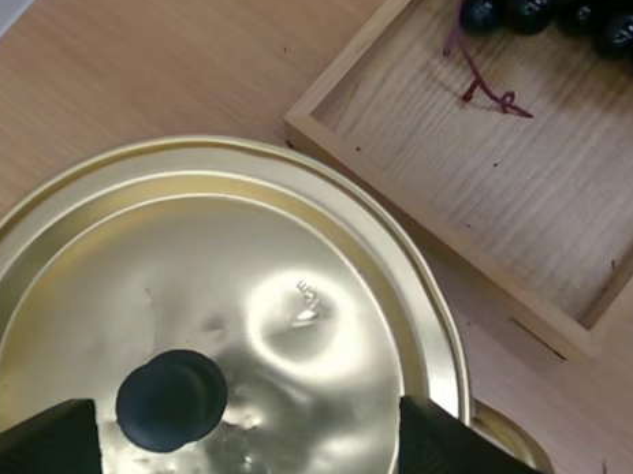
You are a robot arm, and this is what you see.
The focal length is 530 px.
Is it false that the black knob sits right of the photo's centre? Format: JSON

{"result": "yes"}

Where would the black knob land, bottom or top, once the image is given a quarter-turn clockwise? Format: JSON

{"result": "top"}

